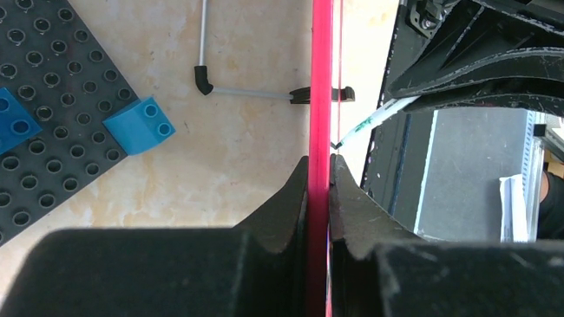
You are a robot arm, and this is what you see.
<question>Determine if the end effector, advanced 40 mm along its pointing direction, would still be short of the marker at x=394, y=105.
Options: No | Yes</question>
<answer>Yes</answer>
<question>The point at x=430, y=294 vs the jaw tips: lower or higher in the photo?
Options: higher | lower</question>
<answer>lower</answer>
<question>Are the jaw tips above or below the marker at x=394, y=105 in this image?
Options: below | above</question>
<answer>below</answer>
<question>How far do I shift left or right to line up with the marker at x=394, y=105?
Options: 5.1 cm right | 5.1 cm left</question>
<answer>5.1 cm right</answer>
